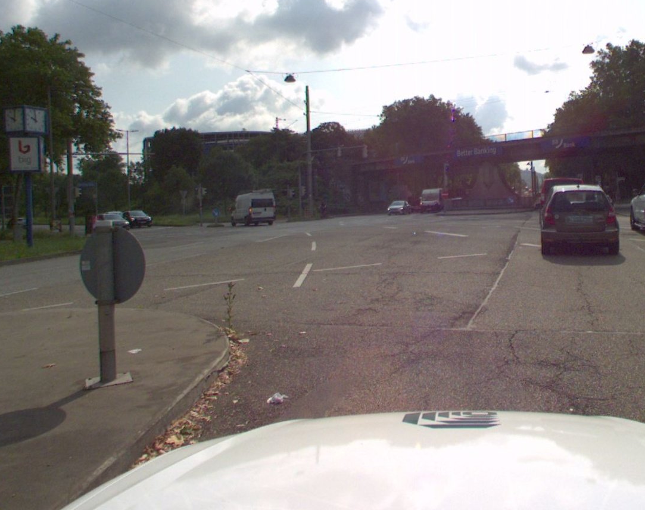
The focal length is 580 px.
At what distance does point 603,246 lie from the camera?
40.8ft

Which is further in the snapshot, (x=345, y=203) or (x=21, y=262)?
(x=345, y=203)

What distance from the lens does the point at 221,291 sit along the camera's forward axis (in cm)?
1155

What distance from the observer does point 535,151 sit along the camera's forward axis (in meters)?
52.0

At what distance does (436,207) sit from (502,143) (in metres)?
9.29

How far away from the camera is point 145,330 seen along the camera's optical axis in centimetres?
736

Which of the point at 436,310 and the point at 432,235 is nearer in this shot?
the point at 436,310

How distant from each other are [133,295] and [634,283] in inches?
348

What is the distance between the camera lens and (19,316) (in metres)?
9.15

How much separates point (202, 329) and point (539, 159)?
5770 centimetres

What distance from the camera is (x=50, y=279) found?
15.5m

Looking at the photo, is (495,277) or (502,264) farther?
(502,264)

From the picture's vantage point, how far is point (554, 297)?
327 inches

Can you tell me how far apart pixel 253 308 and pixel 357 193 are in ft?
220

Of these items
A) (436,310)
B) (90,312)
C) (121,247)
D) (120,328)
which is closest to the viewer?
(120,328)

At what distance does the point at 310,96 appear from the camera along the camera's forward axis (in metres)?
58.0

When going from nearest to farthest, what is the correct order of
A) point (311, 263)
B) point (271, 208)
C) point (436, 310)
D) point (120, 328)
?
1. point (120, 328)
2. point (436, 310)
3. point (311, 263)
4. point (271, 208)

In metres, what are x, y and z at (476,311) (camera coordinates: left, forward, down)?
(-2.16, 7.80, 0.76)

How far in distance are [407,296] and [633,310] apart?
3.43m

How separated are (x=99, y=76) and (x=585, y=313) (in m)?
50.2

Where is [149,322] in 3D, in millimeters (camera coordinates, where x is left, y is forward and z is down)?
(2010, 7881, 773)

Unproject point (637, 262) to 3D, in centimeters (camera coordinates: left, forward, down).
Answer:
(-674, 1131, 21)

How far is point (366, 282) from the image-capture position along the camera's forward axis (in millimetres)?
10827
